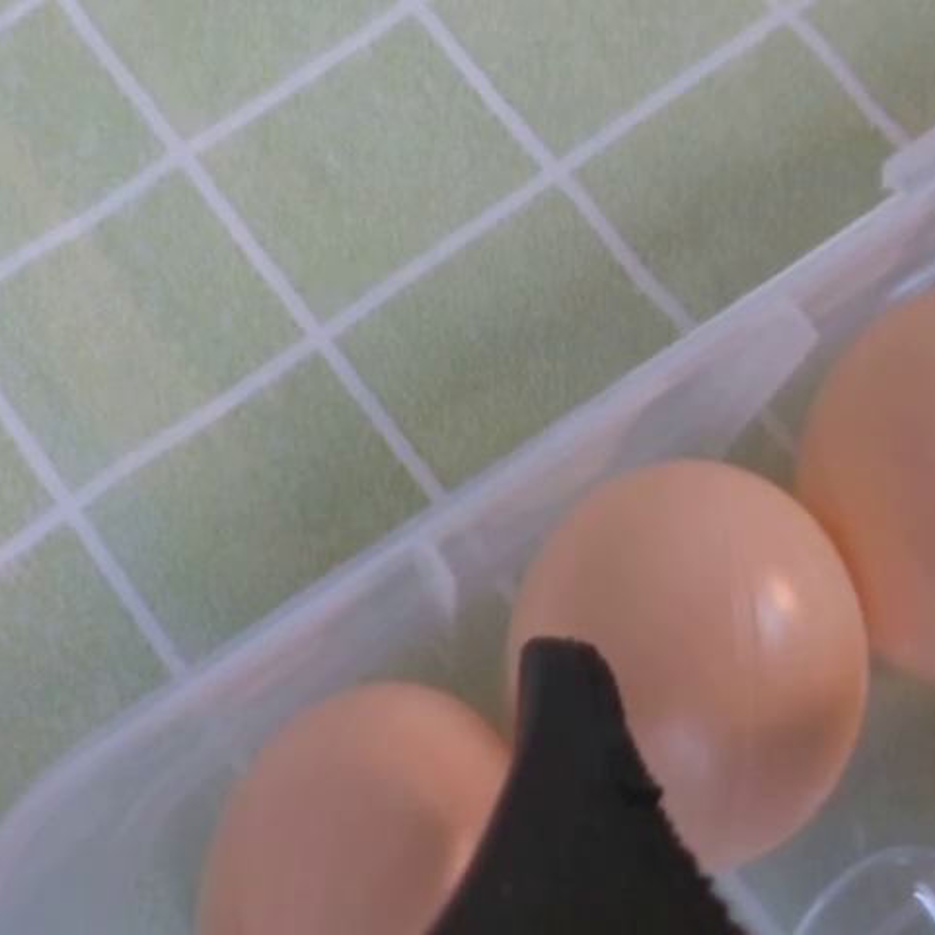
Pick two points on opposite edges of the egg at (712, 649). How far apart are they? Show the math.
Real span ≈ 4.2 cm
Edge pixels: (568, 519), (842, 768)
Apparent span = √((842 − 568)² + (768 − 519)²) = 370 px
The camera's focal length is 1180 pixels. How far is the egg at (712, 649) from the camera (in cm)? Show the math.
Depth = focal length × real span / apparent span = 1180 × 4.2 / 370 = 13.4 cm
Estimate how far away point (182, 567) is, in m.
0.18
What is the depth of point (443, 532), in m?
0.18
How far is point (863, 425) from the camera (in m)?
0.15
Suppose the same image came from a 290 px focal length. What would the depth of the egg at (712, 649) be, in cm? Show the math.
Depth = focal length × real span / apparent span = 290 × 4.2 / 370 = 3.3 cm
